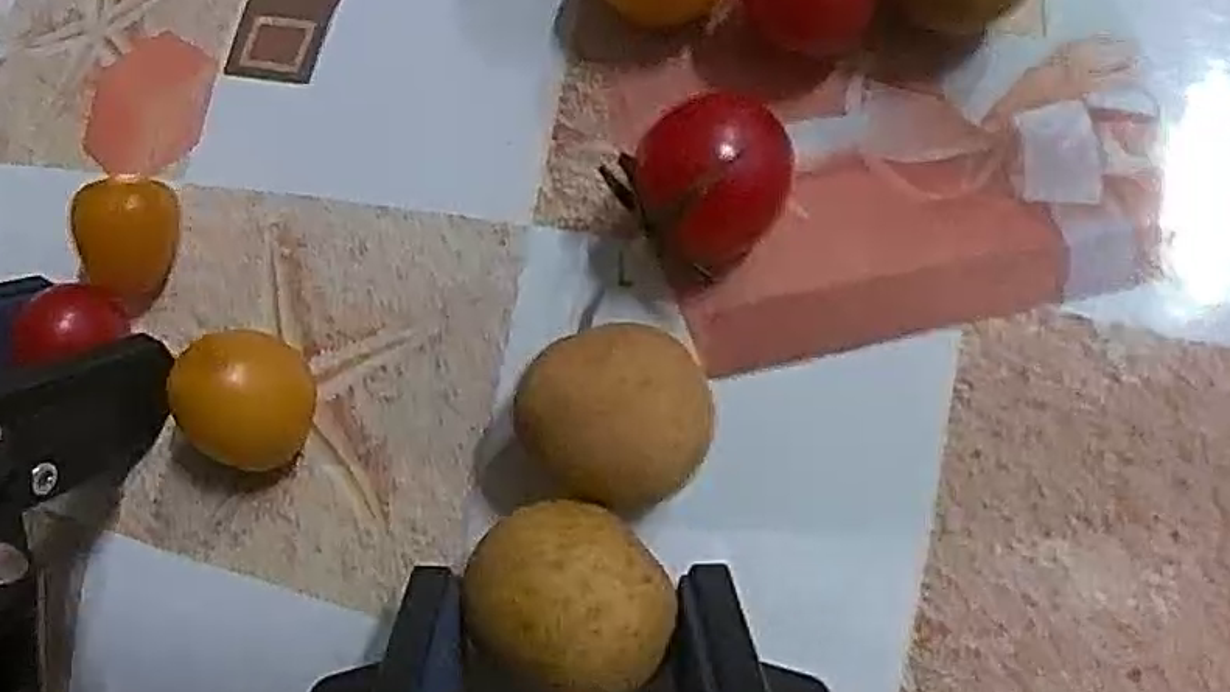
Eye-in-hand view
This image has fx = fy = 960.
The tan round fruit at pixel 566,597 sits 4.3 inches from the camera.
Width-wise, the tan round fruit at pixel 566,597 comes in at 1.1 inches.
